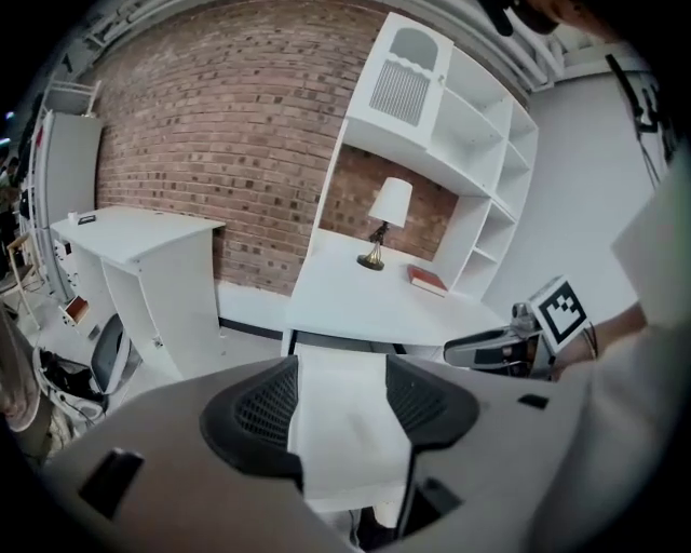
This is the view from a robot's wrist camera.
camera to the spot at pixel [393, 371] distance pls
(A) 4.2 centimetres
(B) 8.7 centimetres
B
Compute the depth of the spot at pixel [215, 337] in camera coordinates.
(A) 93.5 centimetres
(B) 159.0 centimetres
A
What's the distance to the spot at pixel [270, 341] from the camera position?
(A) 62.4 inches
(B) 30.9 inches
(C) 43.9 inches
C
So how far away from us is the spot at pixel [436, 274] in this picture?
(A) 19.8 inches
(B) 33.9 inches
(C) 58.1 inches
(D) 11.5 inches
B
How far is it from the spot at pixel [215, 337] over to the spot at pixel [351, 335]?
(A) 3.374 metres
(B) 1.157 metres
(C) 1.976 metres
B
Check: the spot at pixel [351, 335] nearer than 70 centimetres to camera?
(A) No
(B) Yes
B
